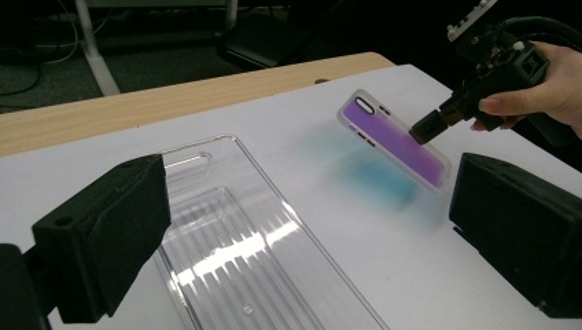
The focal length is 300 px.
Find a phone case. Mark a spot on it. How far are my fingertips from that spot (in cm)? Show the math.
Where the fingertips would meet: at (315, 184), depth ~ 11.4 cm
Phone case: at (364, 116), depth ~ 34.4 cm
Ahead = object depth - fingertip depth = 34.4 - 11.4 = 23.0 cm
Right of the fingertips ~ 7.6 cm
Down from the fingertips ~ -6.4 cm
Total distance = sqrt(ahead**2 + right**2 + down**2) = sqrt(23.0**2 + 7.6**2 + (-6.4)**2) = 25.1 cm
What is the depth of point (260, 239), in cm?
29.0
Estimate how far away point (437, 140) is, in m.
0.483
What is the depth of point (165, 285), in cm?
24.2
